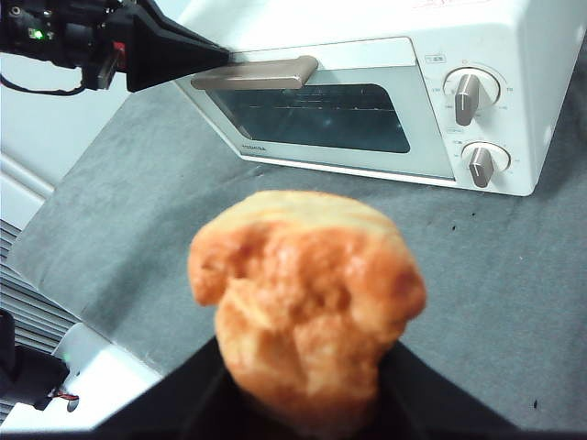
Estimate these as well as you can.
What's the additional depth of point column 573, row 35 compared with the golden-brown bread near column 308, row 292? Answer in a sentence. How much farther point column 573, row 35 is than the golden-brown bread near column 308, row 292 from the camera: 29.4 centimetres.
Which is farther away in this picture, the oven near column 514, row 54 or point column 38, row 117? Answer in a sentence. Comparing the oven near column 514, row 54 with point column 38, row 117, the object at greater depth is point column 38, row 117.
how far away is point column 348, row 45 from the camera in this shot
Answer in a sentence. Judging by eye, point column 348, row 45 is 30.1 centimetres from the camera.
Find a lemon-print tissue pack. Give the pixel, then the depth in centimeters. I can't find the lemon-print tissue pack in this picture.
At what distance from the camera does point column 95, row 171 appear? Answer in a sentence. From the lens, point column 95, row 171 is about 79.3 centimetres away.
